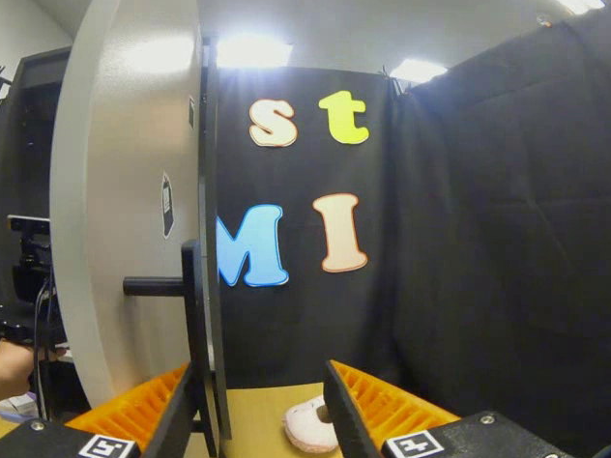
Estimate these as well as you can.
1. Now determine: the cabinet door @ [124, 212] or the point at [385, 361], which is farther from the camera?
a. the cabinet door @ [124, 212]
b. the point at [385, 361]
b
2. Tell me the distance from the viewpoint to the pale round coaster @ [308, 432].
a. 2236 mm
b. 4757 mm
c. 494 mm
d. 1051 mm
c
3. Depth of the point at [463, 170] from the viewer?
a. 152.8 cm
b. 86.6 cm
b
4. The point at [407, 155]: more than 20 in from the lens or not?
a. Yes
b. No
a
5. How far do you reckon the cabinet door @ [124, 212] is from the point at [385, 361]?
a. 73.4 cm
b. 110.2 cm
b
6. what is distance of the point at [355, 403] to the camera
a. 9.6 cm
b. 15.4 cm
a
